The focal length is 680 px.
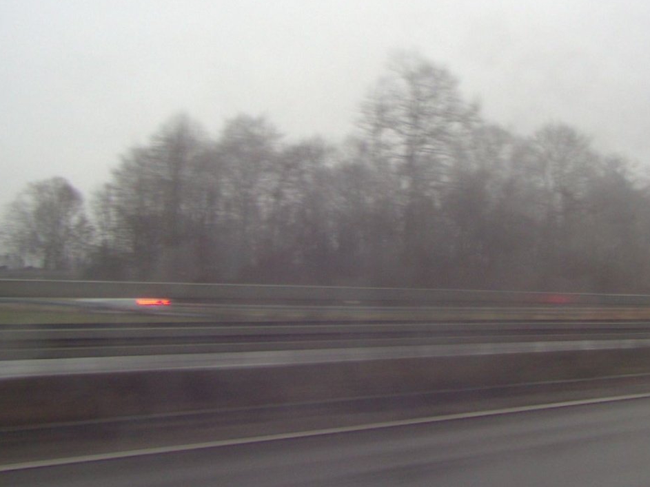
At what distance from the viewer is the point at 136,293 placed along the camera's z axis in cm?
815

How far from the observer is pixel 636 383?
34.4ft

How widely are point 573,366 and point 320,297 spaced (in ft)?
14.5

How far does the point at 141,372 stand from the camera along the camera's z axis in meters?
8.36

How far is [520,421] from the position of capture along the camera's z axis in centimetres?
735

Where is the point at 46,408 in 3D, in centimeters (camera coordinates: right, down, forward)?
(-278, 158, 671)

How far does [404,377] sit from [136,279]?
388 cm

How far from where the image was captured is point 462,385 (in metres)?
9.36

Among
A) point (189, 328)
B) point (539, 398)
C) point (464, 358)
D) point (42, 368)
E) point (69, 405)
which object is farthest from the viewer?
point (464, 358)

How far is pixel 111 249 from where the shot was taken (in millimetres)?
7944

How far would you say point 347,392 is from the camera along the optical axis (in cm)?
849

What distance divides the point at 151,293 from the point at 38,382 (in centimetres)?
157

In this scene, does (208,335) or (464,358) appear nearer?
(208,335)

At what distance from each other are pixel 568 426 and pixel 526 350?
5568 millimetres

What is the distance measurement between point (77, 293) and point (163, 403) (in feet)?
5.21

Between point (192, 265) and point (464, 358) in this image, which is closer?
point (192, 265)

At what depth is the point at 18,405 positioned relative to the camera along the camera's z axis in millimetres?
6588

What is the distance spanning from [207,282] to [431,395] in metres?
3.27

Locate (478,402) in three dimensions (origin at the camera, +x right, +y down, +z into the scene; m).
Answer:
(1.97, 1.97, 8.62)

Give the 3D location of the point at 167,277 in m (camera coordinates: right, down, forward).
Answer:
(-1.92, 0.41, 8.28)

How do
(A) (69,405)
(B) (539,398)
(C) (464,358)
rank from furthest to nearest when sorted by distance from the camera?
(C) (464,358)
(B) (539,398)
(A) (69,405)

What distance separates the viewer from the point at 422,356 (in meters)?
10.9

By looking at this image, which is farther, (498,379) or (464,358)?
(464,358)
